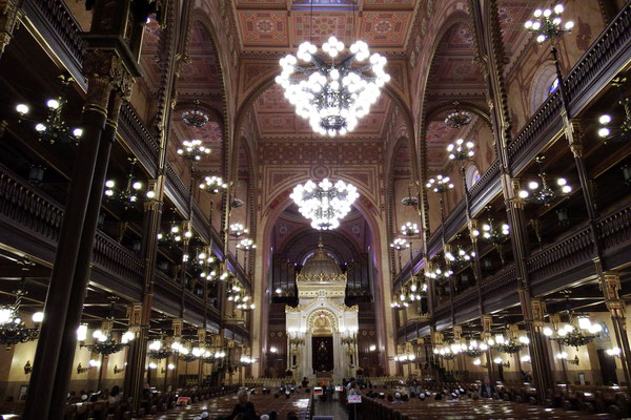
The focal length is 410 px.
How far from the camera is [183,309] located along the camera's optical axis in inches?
571

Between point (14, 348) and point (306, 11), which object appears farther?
point (306, 11)

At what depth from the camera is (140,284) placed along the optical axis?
11.0 meters

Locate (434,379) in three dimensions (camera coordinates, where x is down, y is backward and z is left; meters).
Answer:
(9.27, -22.39, -6.51)

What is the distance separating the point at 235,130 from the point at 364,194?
11.6 m

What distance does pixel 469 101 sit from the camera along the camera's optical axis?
2125 cm

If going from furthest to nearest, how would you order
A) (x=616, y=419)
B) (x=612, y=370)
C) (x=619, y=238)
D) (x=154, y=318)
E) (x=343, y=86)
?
(x=612, y=370)
(x=154, y=318)
(x=343, y=86)
(x=619, y=238)
(x=616, y=419)

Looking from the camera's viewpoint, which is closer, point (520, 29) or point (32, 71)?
point (32, 71)

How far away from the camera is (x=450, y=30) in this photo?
59.8 ft

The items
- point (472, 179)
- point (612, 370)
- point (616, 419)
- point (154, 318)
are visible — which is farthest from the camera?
point (472, 179)

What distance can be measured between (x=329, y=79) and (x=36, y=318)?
1064 cm

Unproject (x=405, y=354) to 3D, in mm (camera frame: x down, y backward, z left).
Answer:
(9041, -25656, -5622)

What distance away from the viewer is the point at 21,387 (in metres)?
15.5

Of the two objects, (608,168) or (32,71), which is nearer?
(32,71)

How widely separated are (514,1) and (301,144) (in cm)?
1667

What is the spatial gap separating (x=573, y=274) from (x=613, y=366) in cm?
1143

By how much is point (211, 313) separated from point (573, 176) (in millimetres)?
15460

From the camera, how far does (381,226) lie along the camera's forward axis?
2941cm

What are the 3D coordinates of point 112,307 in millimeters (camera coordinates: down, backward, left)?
(2808, -11844, 5873)

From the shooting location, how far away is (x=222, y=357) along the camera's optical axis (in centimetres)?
2084

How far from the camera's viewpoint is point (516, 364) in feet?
77.0

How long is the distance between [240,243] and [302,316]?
12.0 meters

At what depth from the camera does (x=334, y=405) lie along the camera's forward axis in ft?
67.5
